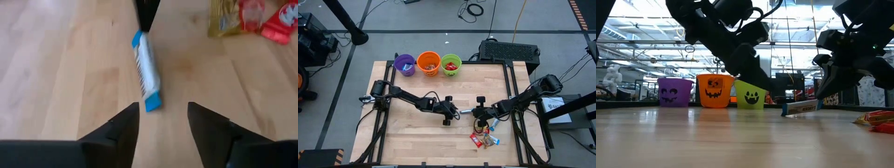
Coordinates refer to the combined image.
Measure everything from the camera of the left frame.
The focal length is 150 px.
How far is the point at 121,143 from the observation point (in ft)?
0.21

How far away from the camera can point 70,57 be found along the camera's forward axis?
0.23 m

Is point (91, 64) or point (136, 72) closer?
point (136, 72)

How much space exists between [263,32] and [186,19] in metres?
0.10

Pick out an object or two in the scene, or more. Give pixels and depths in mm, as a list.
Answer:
- blue-and-white candy bar (146, 70): 159 mm

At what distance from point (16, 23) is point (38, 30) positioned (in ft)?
0.23

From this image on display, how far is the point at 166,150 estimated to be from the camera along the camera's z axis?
0.474 feet

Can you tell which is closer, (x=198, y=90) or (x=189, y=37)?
(x=198, y=90)

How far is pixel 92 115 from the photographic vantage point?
176 mm

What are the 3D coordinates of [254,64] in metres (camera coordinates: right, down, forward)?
(0.119, -0.024, 0.171)

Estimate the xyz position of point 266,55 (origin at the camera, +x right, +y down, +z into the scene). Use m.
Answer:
(0.136, -0.034, 0.173)

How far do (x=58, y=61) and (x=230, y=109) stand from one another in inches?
9.51

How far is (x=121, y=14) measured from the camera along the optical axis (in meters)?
0.26

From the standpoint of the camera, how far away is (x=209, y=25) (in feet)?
0.69

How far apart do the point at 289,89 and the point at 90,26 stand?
28.5cm

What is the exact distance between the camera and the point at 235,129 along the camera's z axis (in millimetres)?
67

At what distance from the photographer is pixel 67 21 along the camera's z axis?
0.906ft

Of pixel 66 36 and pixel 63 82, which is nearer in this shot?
pixel 63 82
